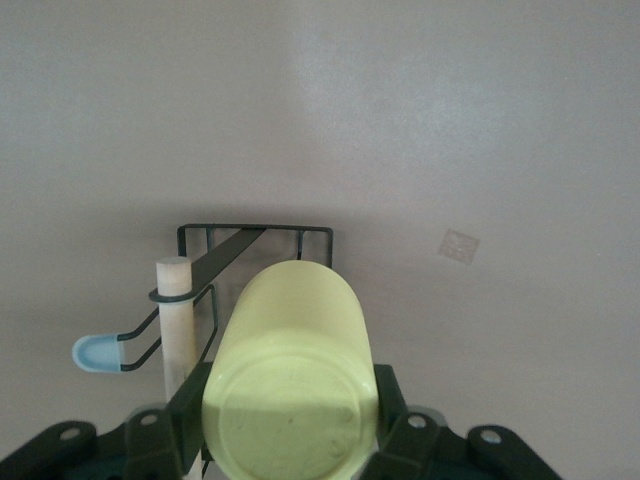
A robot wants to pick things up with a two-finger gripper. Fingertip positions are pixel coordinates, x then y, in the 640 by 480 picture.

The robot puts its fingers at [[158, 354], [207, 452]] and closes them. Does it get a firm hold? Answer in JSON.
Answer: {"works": false, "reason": "slips"}

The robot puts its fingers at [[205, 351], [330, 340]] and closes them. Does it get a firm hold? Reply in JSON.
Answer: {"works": false, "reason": "finger_hits_object"}

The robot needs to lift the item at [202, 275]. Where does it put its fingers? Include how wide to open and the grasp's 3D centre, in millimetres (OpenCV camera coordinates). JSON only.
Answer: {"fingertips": [[154, 253], [225, 352]], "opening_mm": 59, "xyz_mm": [-64, 30, 187]}

